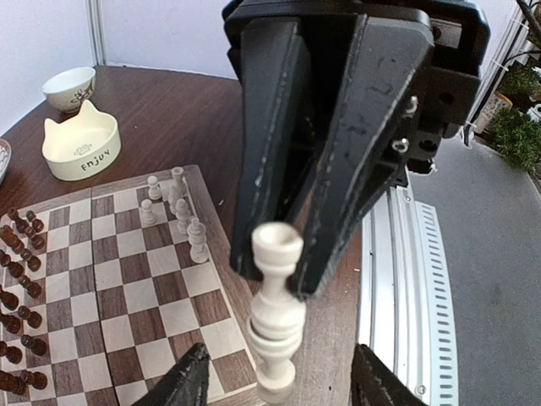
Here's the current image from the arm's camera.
pixel (188, 260) depth (from camera)	26.7 centimeters
pixel (428, 299) depth (from camera)	29.9 centimeters
pixel (275, 128) depth (from camera)	7.4 centimeters
pixel (412, 82) depth (from camera)	6.4 centimeters
